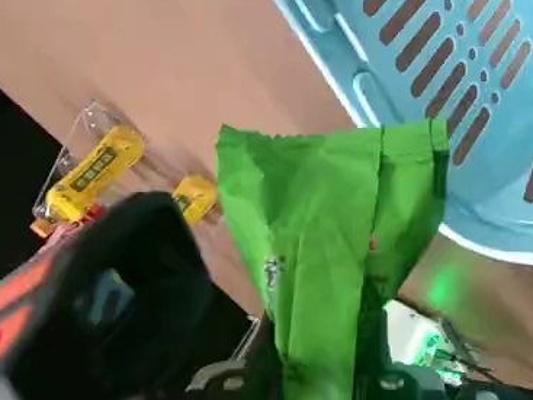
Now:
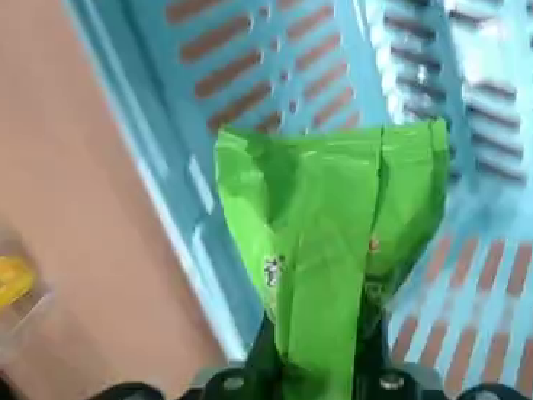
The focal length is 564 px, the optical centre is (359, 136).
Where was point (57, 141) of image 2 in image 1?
[209, 61]
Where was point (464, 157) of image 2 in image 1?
out of view
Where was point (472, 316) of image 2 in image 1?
out of view
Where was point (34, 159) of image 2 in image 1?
[193, 83]
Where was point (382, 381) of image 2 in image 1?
on the gripper
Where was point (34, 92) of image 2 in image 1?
[179, 19]
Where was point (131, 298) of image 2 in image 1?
hidden
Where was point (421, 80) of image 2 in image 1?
out of view
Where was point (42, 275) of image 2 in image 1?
hidden
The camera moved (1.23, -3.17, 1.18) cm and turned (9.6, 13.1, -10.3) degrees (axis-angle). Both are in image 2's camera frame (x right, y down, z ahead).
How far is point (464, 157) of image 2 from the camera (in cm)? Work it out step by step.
Match in image 1: out of view, so can't triangulate
Depth: about 38.8 cm
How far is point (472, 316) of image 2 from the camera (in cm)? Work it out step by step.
Match in image 1: out of view, so can't triangulate
Depth: about 33.0 cm
